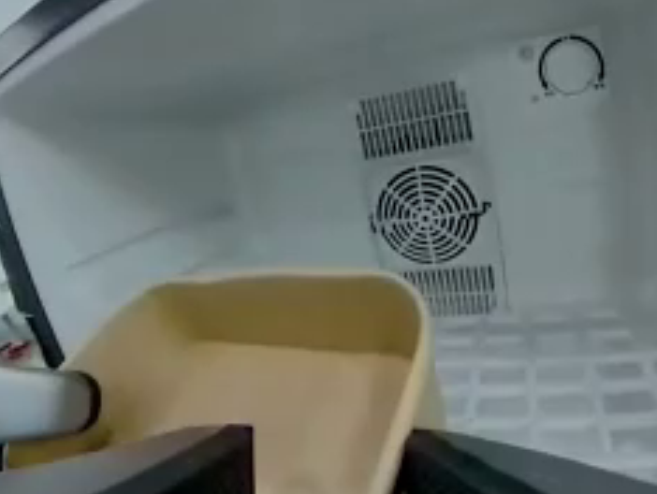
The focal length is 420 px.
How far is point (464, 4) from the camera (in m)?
0.234
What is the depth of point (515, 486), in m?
0.062
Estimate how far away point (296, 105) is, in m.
0.350
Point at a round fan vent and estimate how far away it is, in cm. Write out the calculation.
Pixel: (425, 211)
Edges: (391, 178), (465, 251)
Apparent size = √((465 − 391)² + (251 − 178)²) = 104 px
Real size ≈ 8.2 cm
Distance from the camera = focal length × real size / apparent size = 420 × 8.2 / 104 = 33.1 cm
